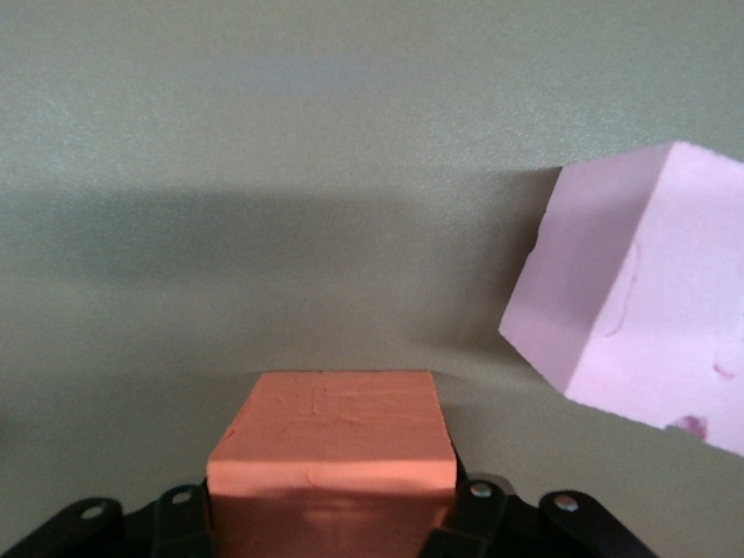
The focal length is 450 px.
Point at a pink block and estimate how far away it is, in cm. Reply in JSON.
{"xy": [626, 307], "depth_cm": 10.0}
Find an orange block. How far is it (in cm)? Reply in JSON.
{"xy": [334, 465], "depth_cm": 10.8}
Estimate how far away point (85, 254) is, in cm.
15.6
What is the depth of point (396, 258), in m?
0.156
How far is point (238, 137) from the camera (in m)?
0.149
